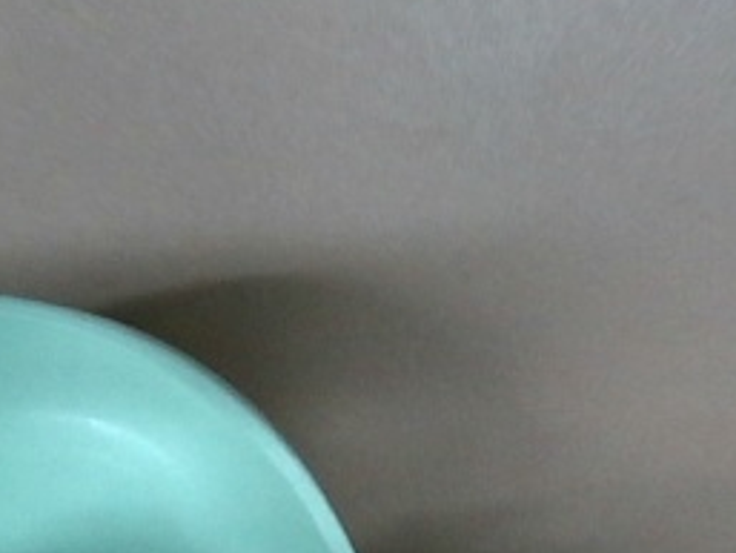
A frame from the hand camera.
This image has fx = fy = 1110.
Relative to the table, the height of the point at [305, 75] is 0.000 metres.
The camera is 0.216 metres above the table.
